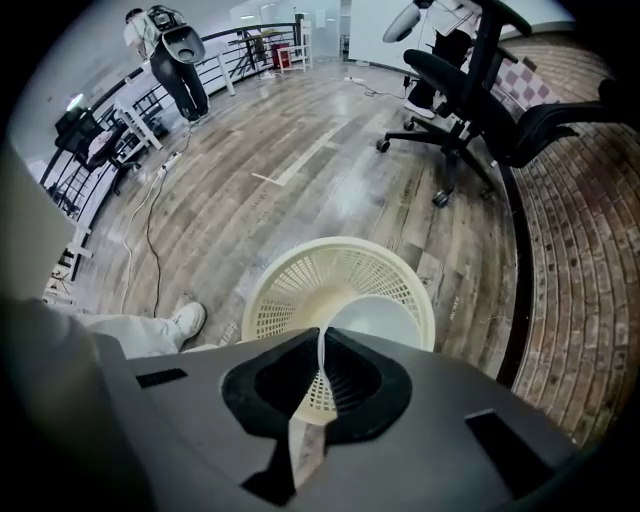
- Give the depth of the point at (184,244) relative to the camera. Report lengths in cm. Just the number.
= 51.7
- Find the depth of the point at (316,248). Report lengths in cm. Just the number.
= 23.3
- Depth to the point at (329,132), please. Report lengths in cm. Just the number.
= 70.6
